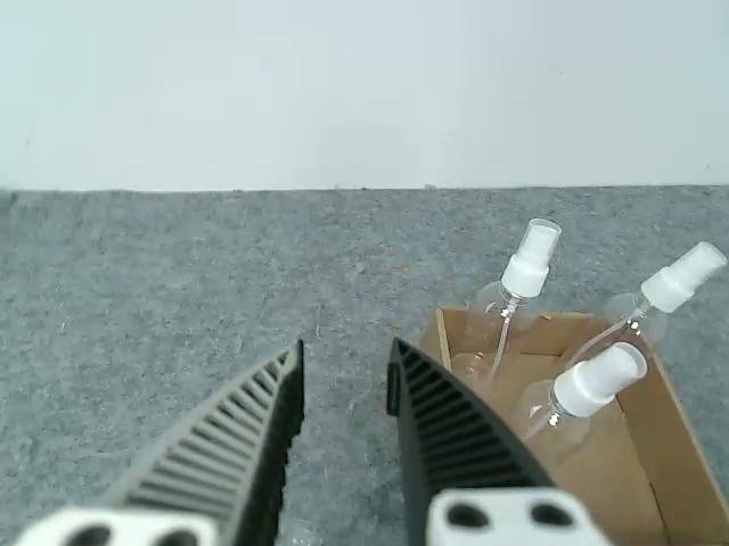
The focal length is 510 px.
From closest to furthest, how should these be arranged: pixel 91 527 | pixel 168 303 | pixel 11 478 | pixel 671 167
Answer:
pixel 91 527 < pixel 11 478 < pixel 168 303 < pixel 671 167

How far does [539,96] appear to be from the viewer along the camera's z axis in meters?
0.469

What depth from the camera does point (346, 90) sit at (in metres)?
0.441

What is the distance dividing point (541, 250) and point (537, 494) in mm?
230

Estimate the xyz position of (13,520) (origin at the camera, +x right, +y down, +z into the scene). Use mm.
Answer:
(-188, 130, 273)

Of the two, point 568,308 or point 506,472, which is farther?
point 568,308

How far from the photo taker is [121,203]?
1.444 ft

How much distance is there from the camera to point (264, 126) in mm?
456

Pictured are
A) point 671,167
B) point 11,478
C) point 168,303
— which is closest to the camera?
point 11,478

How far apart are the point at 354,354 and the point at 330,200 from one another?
16.8 centimetres

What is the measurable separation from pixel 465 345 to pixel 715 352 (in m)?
0.199

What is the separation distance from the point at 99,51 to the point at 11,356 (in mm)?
231

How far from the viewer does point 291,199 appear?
468 millimetres

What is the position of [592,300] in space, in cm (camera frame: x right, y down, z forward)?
(18.7, 1.9, 42.1)

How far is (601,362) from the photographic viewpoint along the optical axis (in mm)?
241

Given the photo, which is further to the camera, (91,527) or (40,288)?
(40,288)

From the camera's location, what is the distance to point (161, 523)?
2.81 inches

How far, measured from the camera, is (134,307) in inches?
14.73

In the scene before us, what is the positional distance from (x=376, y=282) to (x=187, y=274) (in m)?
0.147

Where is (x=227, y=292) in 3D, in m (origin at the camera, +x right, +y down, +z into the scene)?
(-0.104, 0.011, 0.390)

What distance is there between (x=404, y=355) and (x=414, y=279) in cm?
30.0

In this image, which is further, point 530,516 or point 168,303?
point 168,303

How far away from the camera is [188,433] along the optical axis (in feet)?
0.300
